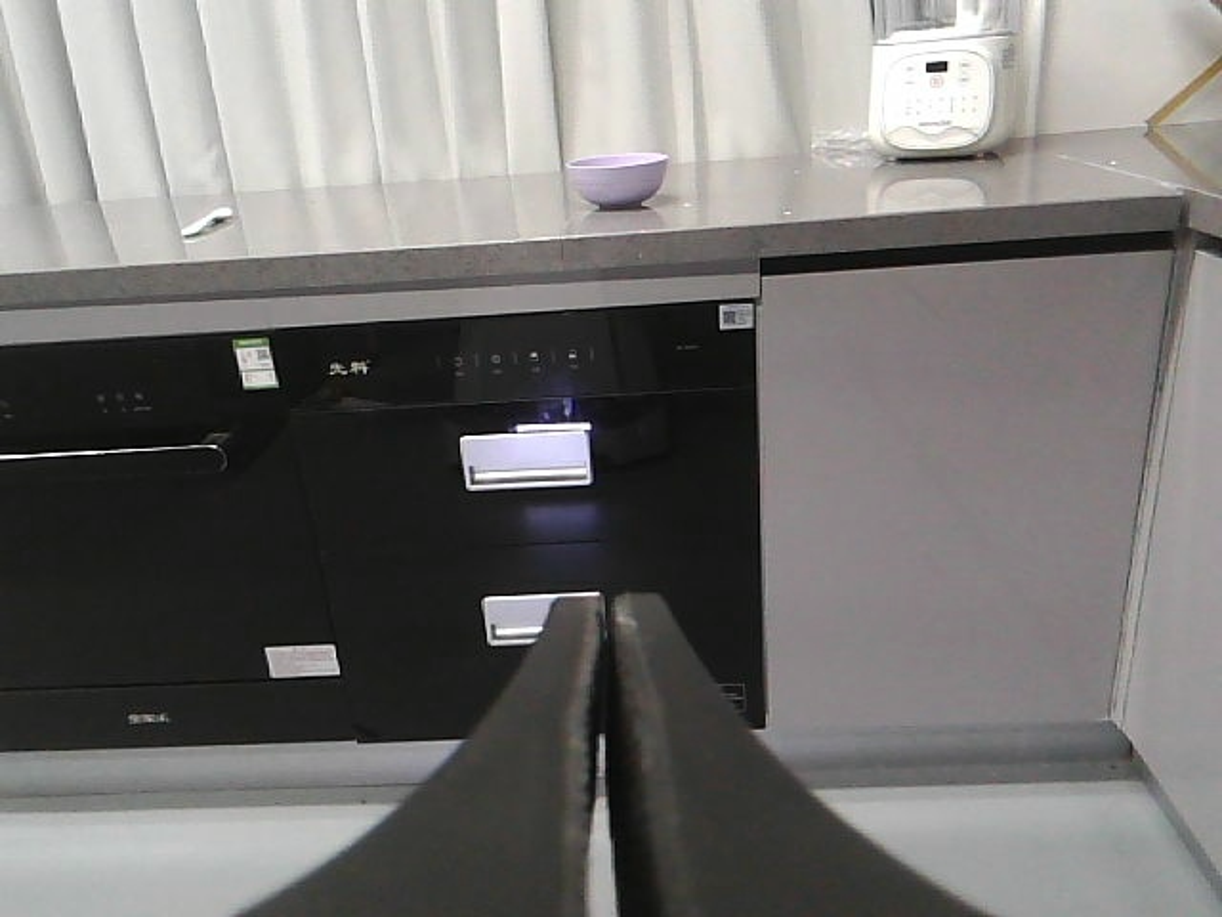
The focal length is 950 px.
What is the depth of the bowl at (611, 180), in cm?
118.2
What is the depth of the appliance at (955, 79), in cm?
127.1
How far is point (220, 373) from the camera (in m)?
1.136
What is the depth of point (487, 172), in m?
1.661
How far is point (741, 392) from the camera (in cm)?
114.0
